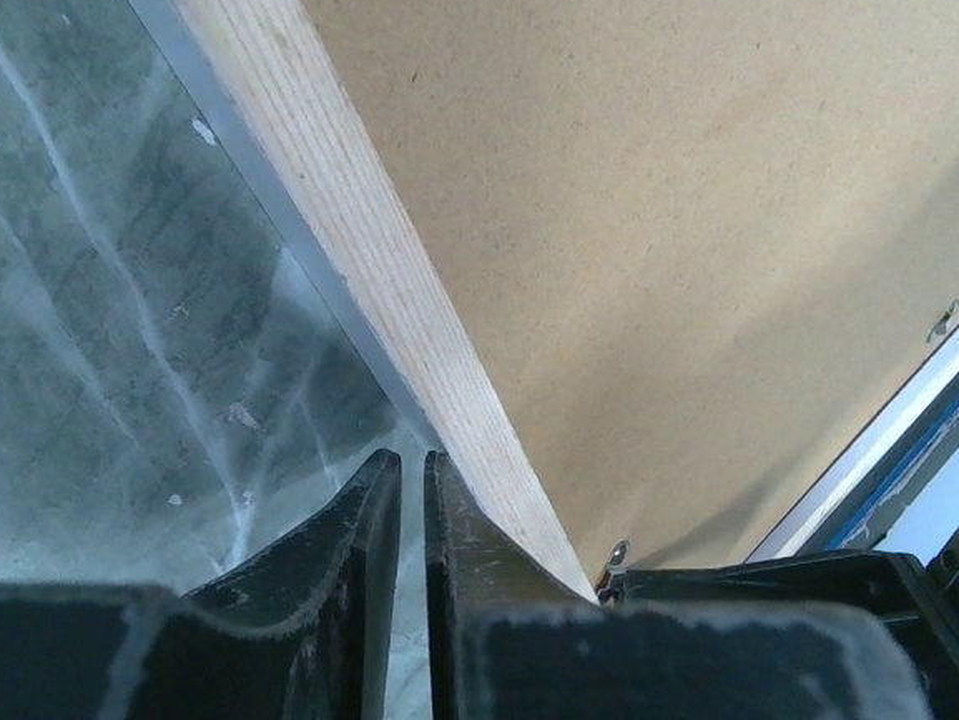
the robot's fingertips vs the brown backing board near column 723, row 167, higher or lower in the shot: lower
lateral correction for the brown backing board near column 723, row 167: right
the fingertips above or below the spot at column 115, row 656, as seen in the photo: above
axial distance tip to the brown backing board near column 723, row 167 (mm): 70
